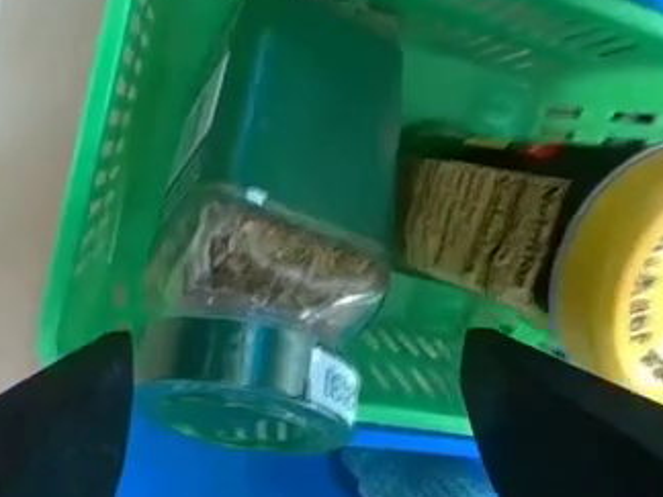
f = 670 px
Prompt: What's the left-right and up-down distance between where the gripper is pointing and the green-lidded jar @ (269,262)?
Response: 0.01 m left, then 0.01 m up.

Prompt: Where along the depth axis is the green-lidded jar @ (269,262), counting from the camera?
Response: 0.12 m.

